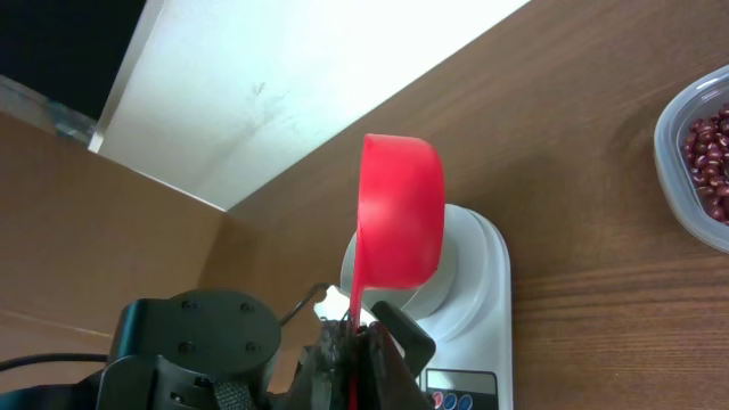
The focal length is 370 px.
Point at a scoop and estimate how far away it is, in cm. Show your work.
Position in the image: (401, 205)
Edges: (356, 230), (441, 237)
Size in the image = sqrt((441 - 356)^2 + (237 - 230)^2) = 85 px
Physical size: about 2.6 cm
Depth = focal length * physical size / size in the image = 370 * 2.6 / 85 = 11.3 cm
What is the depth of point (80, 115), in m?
0.969
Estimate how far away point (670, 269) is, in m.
0.245
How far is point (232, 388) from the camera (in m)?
0.147
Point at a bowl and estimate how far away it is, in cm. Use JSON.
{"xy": [697, 103], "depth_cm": 21.5}
